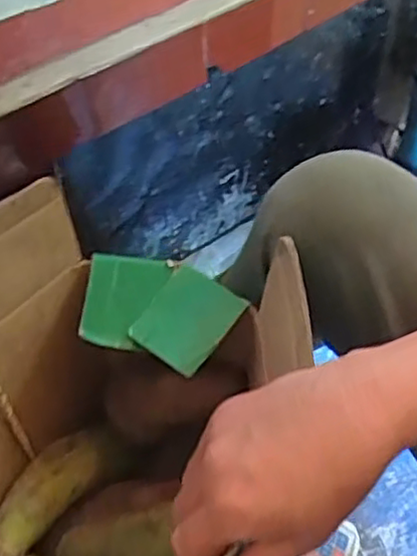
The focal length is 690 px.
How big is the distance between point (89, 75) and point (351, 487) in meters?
0.465

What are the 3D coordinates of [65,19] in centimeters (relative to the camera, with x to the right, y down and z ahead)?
(-12.8, -23.3, 62.6)

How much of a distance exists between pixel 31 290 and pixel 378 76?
2.334ft

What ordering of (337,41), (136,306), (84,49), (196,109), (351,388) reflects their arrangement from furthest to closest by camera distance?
(337,41) > (196,109) > (84,49) > (136,306) > (351,388)

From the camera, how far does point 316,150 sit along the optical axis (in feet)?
3.458

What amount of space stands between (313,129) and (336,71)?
0.305 feet

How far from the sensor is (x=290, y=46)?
0.849m

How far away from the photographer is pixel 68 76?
63.1 cm

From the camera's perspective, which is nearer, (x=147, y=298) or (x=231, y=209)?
(x=147, y=298)

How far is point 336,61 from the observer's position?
93.7cm

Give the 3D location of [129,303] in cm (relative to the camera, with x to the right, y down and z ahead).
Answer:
(-6.0, 1.9, 53.2)

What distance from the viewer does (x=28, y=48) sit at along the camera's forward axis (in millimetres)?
622

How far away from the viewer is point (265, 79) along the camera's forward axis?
2.812ft

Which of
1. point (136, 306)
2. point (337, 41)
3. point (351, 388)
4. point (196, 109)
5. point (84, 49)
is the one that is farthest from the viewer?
point (337, 41)

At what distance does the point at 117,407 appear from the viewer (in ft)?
2.035

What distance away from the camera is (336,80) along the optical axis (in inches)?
38.07

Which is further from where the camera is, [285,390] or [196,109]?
[196,109]

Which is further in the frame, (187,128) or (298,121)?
(298,121)

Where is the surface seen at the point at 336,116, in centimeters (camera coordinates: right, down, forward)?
(19.3, -24.3, 103.0)

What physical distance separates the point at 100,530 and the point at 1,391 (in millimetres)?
137

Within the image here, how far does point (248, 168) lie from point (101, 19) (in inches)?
14.03

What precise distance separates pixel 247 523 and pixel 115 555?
263 millimetres

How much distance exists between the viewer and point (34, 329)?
545mm
